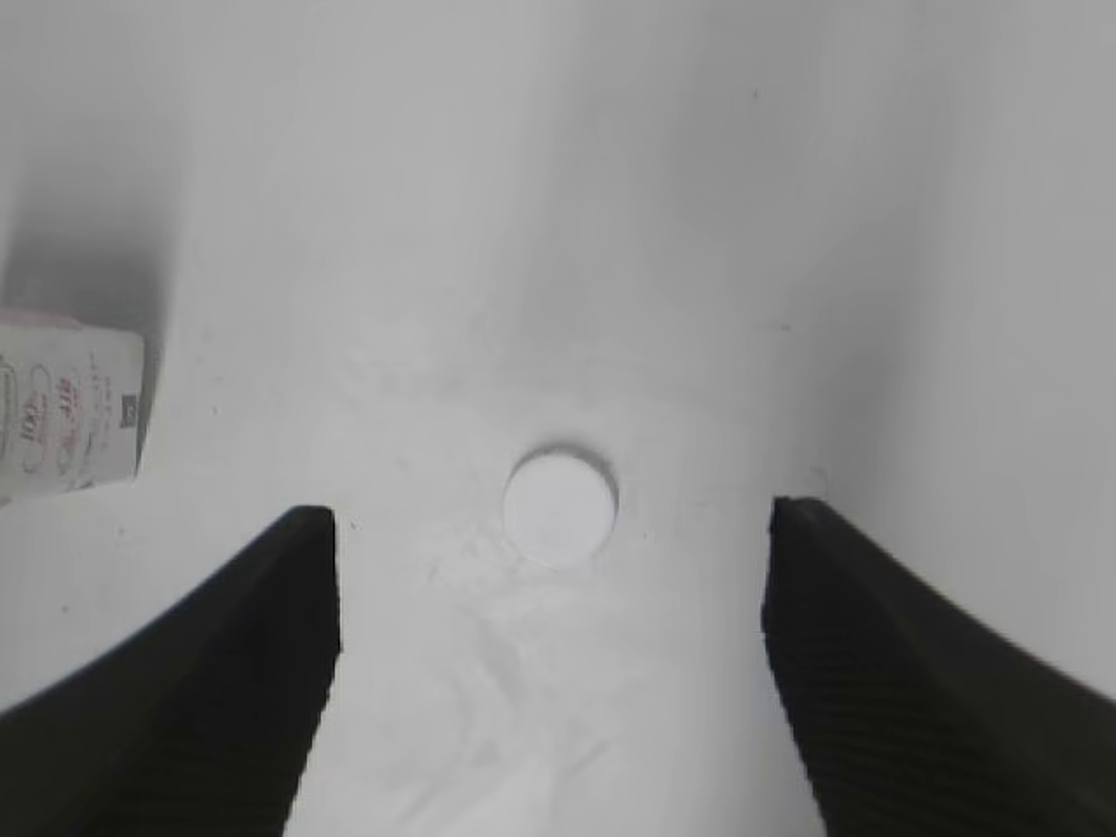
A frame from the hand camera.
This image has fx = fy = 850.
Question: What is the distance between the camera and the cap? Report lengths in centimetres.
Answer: 29.6 centimetres

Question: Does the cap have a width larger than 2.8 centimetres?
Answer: Yes

